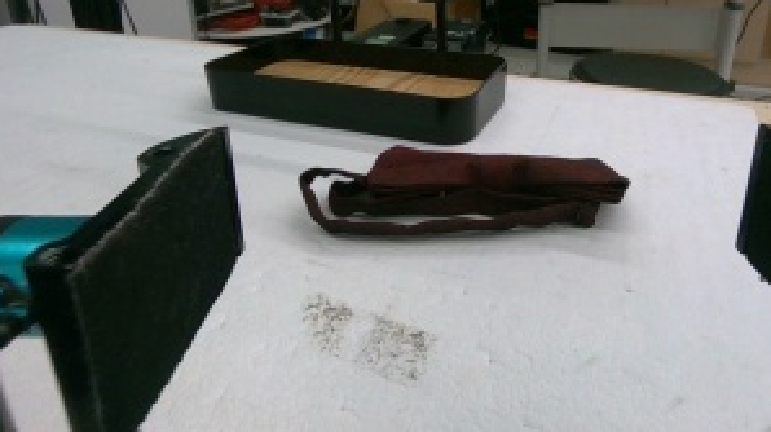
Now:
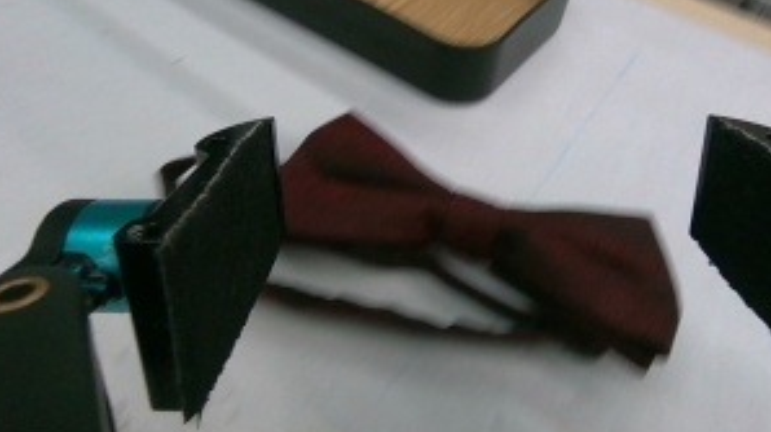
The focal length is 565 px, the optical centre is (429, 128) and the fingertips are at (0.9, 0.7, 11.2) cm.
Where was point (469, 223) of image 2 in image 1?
[496, 164]
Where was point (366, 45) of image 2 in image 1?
[386, 120]
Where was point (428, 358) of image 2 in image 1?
[495, 243]
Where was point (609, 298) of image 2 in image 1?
[587, 172]
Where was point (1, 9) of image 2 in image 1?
[117, 152]
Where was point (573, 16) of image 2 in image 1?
[510, 96]
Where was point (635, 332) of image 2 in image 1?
[606, 180]
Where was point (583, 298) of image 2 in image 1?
[573, 175]
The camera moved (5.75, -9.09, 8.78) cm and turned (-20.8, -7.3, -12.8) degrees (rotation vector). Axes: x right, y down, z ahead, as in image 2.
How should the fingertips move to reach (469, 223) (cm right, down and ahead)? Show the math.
Same point in image 1: (496, 164)
Lens distortion: small
Corrected for the turn = (496, 164) rotated by (20.8, 7.3, 12.8) degrees = (589, -23)
Parallax in y = -23 − 223 = -246 px
Pixels from centre = -23 − 128 = -151 px
Depth = (focal length × move down − pixels from centre × move ahead) / parallax = (565 × (-9.09) − (-151) × 8.78) / (-246) = (-5135.85 − (-1325.78)) / (-246) = -3810.07 / (-246) = 15.5 cm
Right of the camera = (x − centre x) × depth / focal length = (469 − 429) × 15.5 / 565 = 1.1 cm
Down from the camera = (y − centre y) × depth / focal length = (223 − 128) × 15.5 / 565 = 2.6 cm
Offset = (right, down, depth) − fingertips = (1.1, 2.6, 15.5) − (0.9, 0.7, 11.2) = (0.2, 1.9, 4.3) cm
Is that point where the fingertips would close? no
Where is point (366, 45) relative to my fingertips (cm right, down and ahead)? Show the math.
Same point in image 1: (386, 120)
Lens distortion: small
Corrected for the turn = (386, 120) rotated by (20.8, 7.3, 12.8) degrees = (485, -96)
Parallax in y = -96 − 45 = -141 px
Pixels from centre = -96 − 128 = -224 px
Depth = (focal length × move down − pixels from centre × move ahead) / parallax = (565 × (-9.09) − (-224) × 8.78) / (-141) = (-5135.85 − (-1966.72)) / (-141) = -3169.13 / (-141) = 22.5 cm
Right of the camera = (x − centre x) × depth / focal length = (366 − 429) × 22.5 / 565 = -2.5 cm
Down from the camera = (y − centre y) × depth / focal length = (45 − 128) × 22.5 / 565 = -3.3 cm
Offset = (right, down, depth) − fingertips = (-2.5, -3.3, 22.5) − (0.9, 0.7, 11.2) = (-3.4, -4.0, 11.3) cm
Is that point where the fingertips would close? no
